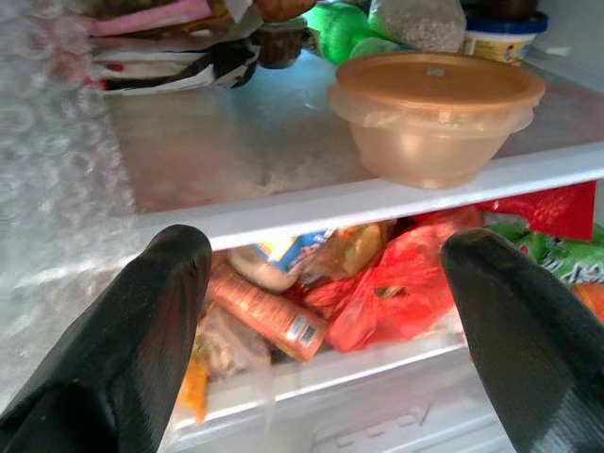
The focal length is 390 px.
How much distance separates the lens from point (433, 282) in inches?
14.85

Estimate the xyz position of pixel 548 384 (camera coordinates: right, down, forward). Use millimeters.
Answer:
(40, 26, 62)

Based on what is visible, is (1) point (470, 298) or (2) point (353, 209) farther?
(2) point (353, 209)

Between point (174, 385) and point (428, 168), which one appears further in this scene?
point (428, 168)

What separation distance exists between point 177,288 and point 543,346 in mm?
66

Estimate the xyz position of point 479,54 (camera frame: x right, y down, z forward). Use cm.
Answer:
(21.5, -21.3, 47.1)

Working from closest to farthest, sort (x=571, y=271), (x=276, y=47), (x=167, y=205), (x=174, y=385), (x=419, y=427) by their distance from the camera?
1. (x=174, y=385)
2. (x=167, y=205)
3. (x=571, y=271)
4. (x=276, y=47)
5. (x=419, y=427)

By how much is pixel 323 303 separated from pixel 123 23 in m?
0.339

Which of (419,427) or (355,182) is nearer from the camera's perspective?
(355,182)

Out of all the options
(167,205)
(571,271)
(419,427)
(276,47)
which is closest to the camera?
(167,205)

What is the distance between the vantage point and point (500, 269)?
7.8 cm

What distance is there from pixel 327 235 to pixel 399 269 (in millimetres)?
78

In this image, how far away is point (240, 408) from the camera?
1.186 ft

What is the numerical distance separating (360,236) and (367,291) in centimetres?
5.7

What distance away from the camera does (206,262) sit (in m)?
0.100

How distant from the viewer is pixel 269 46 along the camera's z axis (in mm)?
437

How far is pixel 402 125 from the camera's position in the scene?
22.7 centimetres

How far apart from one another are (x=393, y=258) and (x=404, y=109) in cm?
18.9

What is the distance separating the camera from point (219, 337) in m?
0.364

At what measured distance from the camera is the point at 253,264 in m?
0.383

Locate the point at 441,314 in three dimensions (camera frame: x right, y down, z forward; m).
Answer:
(0.134, 0.087, 0.381)

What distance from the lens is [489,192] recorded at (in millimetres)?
260
